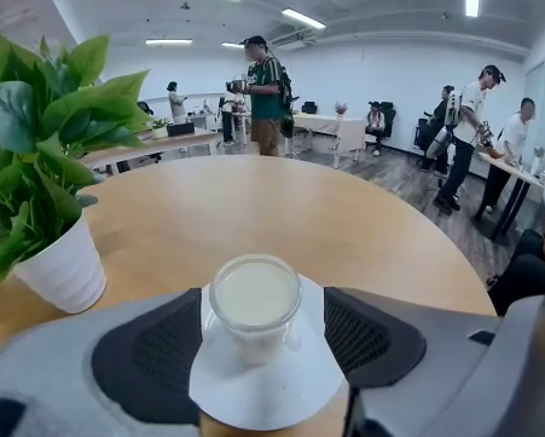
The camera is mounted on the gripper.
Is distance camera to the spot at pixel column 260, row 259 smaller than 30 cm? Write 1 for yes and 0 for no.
1
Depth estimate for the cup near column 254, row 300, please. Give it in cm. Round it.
In this image, the depth of the cup near column 254, row 300 is roughly 10 cm.
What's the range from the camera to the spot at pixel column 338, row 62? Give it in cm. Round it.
Looking through the camera, the spot at pixel column 338, row 62 is about 389 cm away.
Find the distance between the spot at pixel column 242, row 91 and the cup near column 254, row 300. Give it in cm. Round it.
Measured point to point, the spot at pixel column 242, row 91 and the cup near column 254, row 300 are 193 cm apart.
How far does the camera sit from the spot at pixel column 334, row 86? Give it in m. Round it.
Seen from the camera, the spot at pixel column 334, row 86 lies at a depth of 4.31 m.
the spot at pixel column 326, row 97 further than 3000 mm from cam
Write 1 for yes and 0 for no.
1
